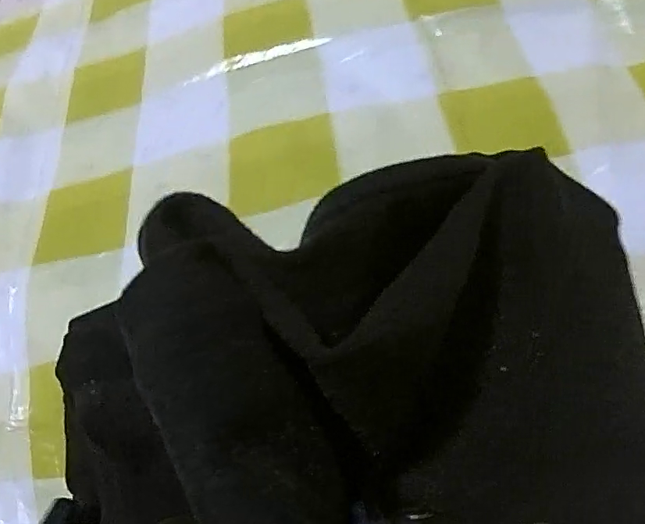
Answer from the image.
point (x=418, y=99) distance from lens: 287 mm
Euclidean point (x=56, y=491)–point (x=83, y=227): 138 mm
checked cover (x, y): (x=390, y=44)
